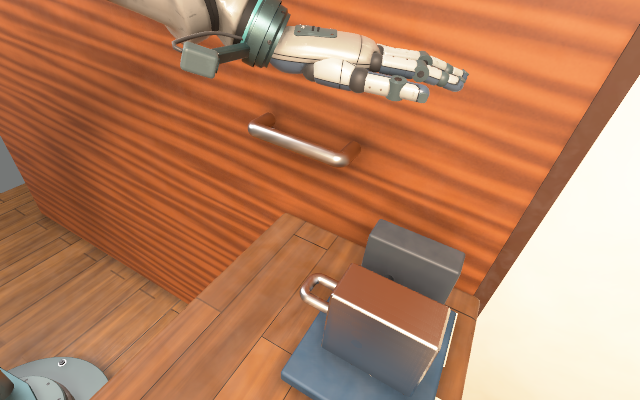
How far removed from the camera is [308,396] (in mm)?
462

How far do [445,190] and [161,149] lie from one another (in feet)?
2.67

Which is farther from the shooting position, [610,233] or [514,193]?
[610,233]

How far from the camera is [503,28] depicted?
472 mm

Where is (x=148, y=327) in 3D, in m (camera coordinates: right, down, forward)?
(-0.724, 0.538, 1.432)

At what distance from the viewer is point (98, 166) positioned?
1266 mm

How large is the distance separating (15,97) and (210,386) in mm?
1479

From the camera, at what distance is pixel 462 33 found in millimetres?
498

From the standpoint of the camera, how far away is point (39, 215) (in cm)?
187.9

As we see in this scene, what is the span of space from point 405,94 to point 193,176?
838mm

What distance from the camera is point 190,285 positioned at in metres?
1.41

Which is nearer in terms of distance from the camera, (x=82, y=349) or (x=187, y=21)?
(x=187, y=21)

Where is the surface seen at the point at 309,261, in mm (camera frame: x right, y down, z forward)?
(-20, 120, 660)

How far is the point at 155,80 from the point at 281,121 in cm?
38.8

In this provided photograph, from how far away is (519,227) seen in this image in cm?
60.2

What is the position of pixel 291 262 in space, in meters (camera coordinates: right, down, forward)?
(-0.055, 0.120, 0.653)

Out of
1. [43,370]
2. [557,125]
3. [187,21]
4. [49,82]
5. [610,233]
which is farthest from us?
[43,370]

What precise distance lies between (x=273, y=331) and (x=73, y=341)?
1.27 m

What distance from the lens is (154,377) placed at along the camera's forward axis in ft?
1.53

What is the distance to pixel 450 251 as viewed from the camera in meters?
0.51

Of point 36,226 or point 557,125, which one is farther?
point 36,226

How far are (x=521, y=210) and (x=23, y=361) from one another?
5.659 ft

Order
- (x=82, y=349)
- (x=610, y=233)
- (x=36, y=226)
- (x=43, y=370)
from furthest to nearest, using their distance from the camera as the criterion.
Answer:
(x=36, y=226) → (x=82, y=349) → (x=43, y=370) → (x=610, y=233)
